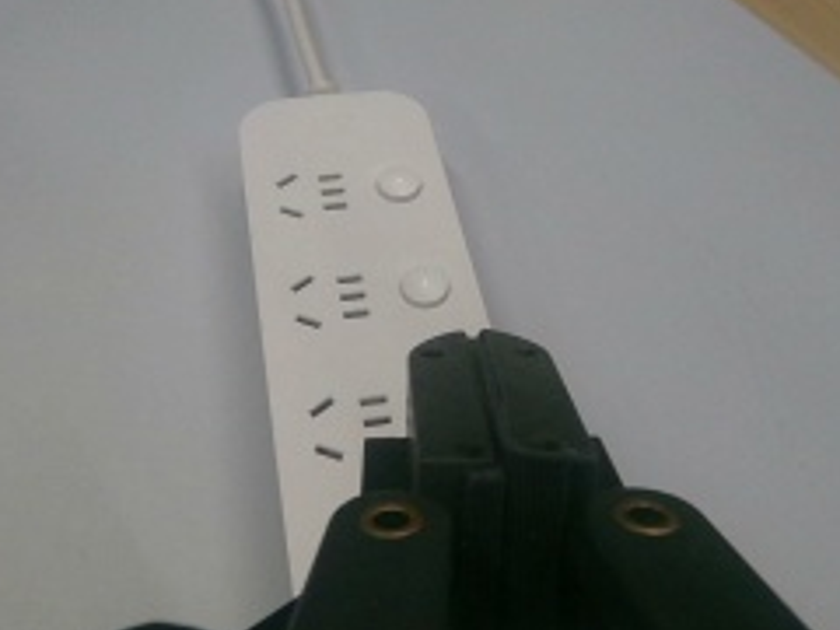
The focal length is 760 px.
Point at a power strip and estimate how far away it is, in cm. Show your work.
Position in the image: (362, 271)
Edges: (263, 347), (485, 321)
Size in the image = √((485 − 263)² + (347 − 321)²) = 224 px
Physical size ≈ 6.5 cm
Depth = focal length × physical size ÷ size in the image = 760 × 6.5 ÷ 224 = 22.1 cm
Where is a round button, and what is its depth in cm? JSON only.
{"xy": [425, 281], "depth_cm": 22.9}
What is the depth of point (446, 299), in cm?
22.8
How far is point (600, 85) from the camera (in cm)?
32.9
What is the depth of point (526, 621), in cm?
7.8
